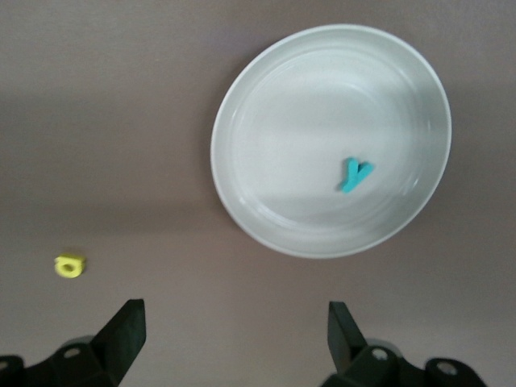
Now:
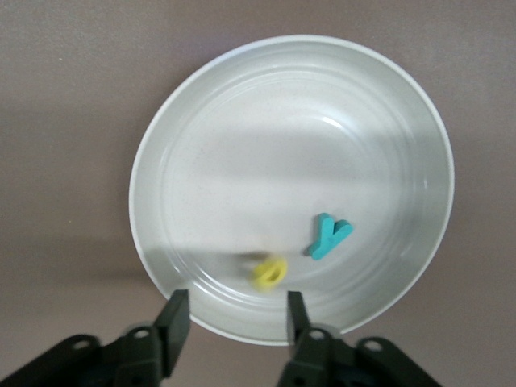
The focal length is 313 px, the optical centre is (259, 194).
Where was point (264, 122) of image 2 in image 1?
[302, 91]
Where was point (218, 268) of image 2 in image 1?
[273, 202]
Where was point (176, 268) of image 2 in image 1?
[244, 203]
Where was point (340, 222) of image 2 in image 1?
[363, 163]
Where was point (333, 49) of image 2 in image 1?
[350, 32]
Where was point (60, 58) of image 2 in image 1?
[157, 59]
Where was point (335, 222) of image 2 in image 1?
[359, 164]
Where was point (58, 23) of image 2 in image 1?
[154, 35]
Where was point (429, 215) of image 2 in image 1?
[433, 153]
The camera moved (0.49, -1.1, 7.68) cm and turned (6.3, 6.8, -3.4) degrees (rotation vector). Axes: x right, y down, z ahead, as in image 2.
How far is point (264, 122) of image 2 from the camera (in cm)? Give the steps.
Match in image 1: (302, 91)
Lens distortion: small
With the camera's turn undone = (302, 91) rotated by (-6.3, -6.8, 3.4) degrees = (269, 130)
Shift in y = 130 - 122 = 8 px, too small to triangulate
Depth ≈ 19.0 cm
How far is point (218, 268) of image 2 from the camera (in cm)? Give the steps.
Match in image 1: (273, 202)
Lens distortion: small
With the camera's turn undone = (273, 202) rotated by (-6.3, -6.8, 3.4) degrees = (234, 236)
Shift in y = 236 - 268 = -32 px
Pixels from centre = 236 - 194 = 42 px
Depth = (focal length * move down - pixels from centre * move ahead) / shift = (313 * (-1.1) - 42 * 7.68) / (-32) = (-344.3 - 322.56) / (-32) = -666.86 / (-32) = 20.8 cm
